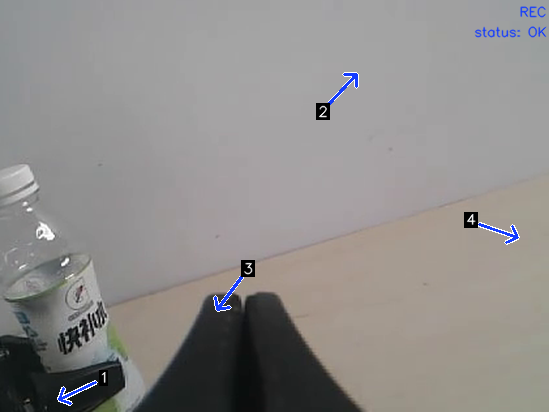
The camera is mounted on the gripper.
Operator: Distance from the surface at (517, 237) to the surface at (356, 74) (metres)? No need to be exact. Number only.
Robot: 0.21
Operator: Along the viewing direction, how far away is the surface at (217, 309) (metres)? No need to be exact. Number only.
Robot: 0.11
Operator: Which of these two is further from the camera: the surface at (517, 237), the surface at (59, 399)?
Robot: surface at (517, 237)
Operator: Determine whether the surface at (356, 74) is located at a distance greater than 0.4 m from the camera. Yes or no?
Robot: Yes.
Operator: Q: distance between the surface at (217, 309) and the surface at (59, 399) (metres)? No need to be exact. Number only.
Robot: 0.37
